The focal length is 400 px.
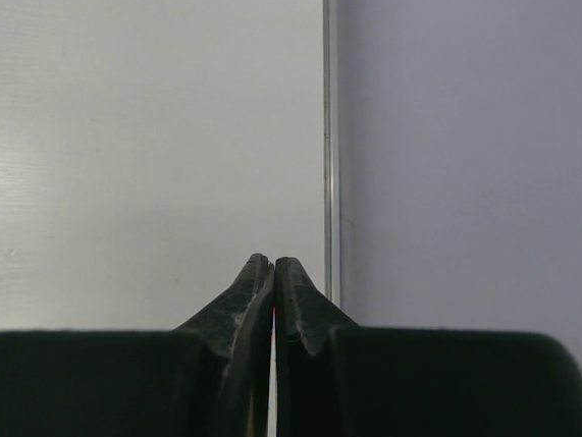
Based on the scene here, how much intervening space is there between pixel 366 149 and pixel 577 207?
0.692ft

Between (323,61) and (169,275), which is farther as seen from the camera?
(323,61)

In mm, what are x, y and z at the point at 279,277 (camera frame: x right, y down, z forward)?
(-3, 17, 114)

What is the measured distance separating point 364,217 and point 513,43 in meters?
0.208

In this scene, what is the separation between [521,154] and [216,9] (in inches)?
10.62

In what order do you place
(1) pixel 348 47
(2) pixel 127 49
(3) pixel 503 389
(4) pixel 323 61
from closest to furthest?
(3) pixel 503 389 < (2) pixel 127 49 < (4) pixel 323 61 < (1) pixel 348 47

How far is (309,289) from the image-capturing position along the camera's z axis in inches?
4.12

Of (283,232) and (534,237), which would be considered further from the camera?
(283,232)

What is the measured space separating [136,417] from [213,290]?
1.067 ft

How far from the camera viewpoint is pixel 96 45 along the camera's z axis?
0.294 meters

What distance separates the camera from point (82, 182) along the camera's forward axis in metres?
0.293

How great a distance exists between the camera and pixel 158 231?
0.321 metres

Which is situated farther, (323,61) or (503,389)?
(323,61)

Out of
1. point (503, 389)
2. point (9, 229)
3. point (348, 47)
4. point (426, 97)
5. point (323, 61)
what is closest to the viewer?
point (503, 389)

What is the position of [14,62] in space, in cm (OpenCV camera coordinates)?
(-19.2, -10.9, 26.9)

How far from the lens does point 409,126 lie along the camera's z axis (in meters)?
0.370

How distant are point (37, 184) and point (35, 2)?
129mm

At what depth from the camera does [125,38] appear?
30.5 centimetres

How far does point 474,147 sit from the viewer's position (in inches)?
12.22

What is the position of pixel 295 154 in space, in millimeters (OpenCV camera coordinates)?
(4, -62, 383)

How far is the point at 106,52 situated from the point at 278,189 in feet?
0.593

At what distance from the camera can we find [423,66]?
35.1 cm

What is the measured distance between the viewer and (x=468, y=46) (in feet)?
1.020
